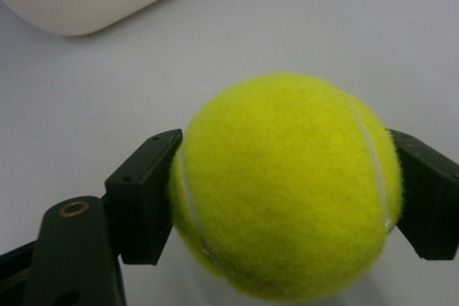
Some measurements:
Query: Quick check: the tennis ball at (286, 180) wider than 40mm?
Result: Yep
